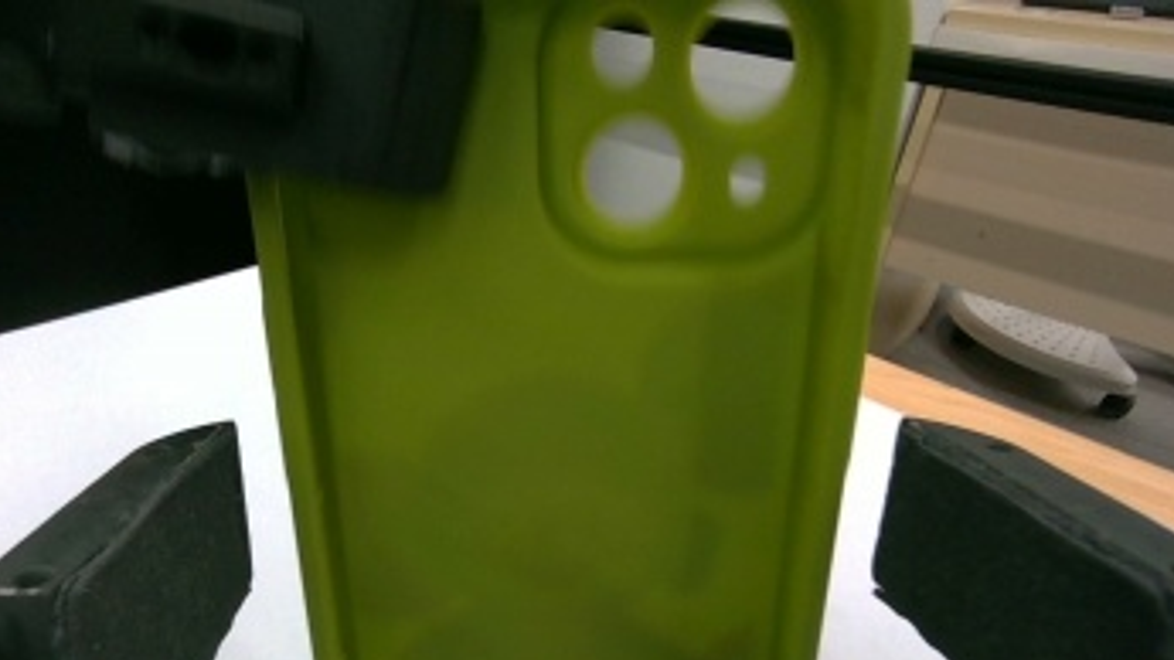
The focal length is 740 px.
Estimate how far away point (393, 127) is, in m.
0.070
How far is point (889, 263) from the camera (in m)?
1.364
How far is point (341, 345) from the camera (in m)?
0.088
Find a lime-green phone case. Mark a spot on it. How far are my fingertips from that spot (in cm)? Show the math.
Where the fingertips would meet: at (556, 463), depth ≈ 11.2 cm
Lime-green phone case: at (566, 379), depth ≈ 8.6 cm
Forward = object depth - fingertip depth = 8.6 - 11.2 = -2.6 cm
Right of the fingertips ≈ -0.1 cm
Down from the fingertips ≈ -1.2 cm
Straight-line distance = √(forward² + right² + down²) = √((-2.6)² + (-0.1)² + (-1.2)²) = 2.9 cm
